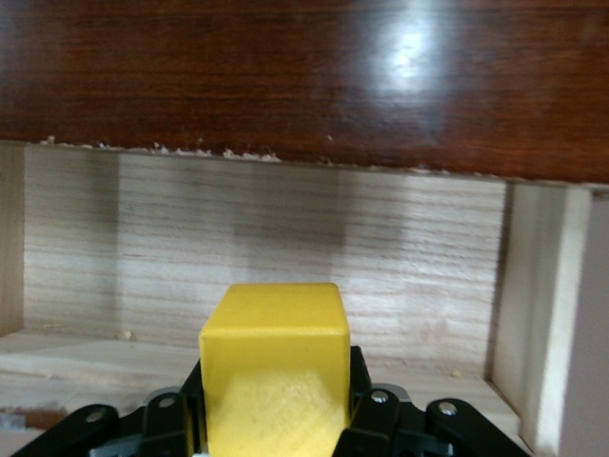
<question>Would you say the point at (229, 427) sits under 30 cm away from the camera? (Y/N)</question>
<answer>Y</answer>
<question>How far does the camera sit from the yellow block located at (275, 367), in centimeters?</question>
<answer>Roughly 12.4 cm</answer>
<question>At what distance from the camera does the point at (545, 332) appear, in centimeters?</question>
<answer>Roughly 16.5 cm</answer>
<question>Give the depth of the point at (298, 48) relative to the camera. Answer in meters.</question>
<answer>Roughly 0.131 m</answer>
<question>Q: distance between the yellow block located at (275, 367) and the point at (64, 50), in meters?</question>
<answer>Roughly 0.144 m</answer>
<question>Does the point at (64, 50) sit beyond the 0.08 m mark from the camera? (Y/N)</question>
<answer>Y</answer>
